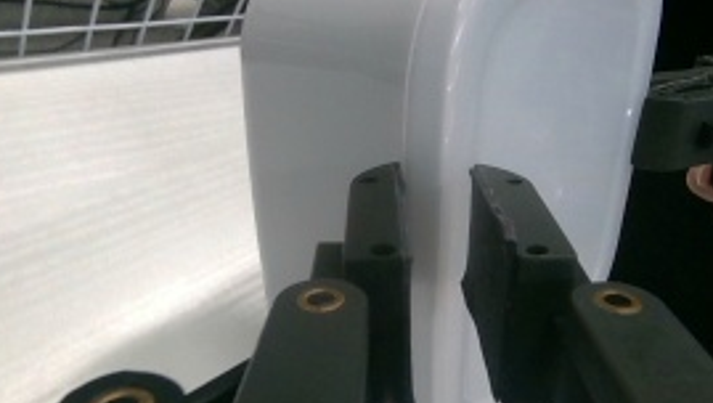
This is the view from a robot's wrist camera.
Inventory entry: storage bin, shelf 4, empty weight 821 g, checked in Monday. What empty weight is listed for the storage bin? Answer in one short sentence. The listed empty weight is 821 g.
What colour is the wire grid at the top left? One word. White
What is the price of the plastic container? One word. Unknown
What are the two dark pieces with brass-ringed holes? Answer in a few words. Gripper fingers
the depth at pixel 420,131? Approx. 11.6 cm
Pixel 295,351: more than 20 cm from the lens or not? Answer yes or no. No
What's the z-distance of the tub at 459,149 from the camera? Approx. 11.6 cm
Which is more close to camera, pixel 433,149 or pixel 510,221? Pixel 510,221
